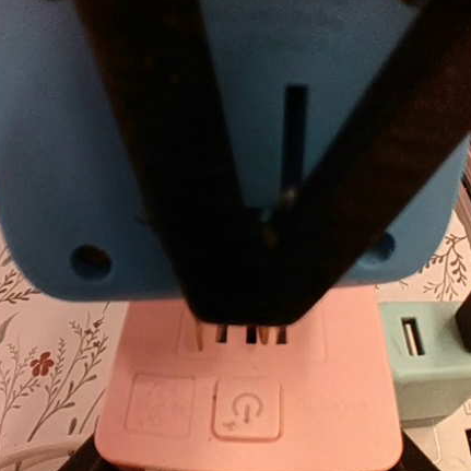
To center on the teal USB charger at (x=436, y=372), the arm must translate right.
